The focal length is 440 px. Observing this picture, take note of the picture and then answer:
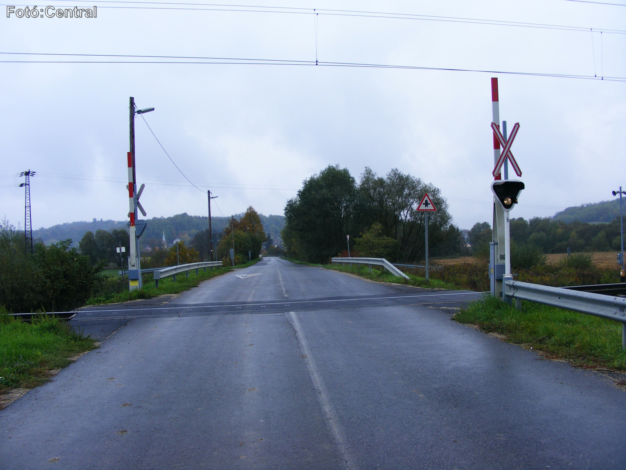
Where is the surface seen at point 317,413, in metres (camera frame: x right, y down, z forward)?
(0.04, 1.81, 4.51)

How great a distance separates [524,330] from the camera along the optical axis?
24.8 ft

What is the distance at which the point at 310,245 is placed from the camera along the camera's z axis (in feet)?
217

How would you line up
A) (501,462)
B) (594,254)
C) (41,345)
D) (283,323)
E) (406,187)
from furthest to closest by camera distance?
(406,187) → (594,254) → (283,323) → (41,345) → (501,462)

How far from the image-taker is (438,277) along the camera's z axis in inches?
821

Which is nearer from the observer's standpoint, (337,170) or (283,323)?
(283,323)

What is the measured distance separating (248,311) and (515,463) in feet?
29.3

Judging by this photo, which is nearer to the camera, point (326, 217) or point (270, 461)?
point (270, 461)

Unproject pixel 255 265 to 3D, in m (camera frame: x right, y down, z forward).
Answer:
(-7.76, 4.16, 59.97)

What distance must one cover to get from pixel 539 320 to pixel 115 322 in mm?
9101

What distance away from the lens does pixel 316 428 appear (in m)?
4.12

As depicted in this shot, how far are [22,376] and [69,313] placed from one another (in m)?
5.54

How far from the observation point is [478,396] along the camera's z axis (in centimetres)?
484

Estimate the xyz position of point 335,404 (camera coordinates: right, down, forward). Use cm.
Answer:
(24, 181, 474)

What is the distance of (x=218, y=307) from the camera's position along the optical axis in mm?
12570

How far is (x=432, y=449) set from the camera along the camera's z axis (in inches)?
143

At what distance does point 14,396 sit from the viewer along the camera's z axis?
540 centimetres

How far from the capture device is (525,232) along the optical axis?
6238 centimetres

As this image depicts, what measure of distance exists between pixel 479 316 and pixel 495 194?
2498mm

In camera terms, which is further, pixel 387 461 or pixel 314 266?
pixel 314 266

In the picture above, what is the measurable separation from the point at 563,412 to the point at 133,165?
15759mm

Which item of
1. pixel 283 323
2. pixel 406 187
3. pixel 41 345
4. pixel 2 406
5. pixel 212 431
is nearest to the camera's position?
pixel 212 431

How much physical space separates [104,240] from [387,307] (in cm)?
6719
